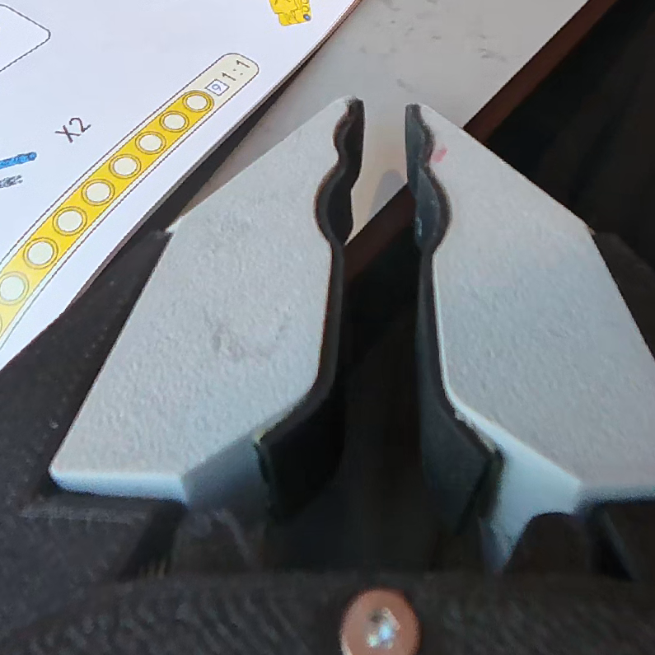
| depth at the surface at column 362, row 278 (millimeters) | 166 |
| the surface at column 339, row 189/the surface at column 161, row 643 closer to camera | surface at column 161, row 643 |
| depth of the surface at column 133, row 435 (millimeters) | 74 |
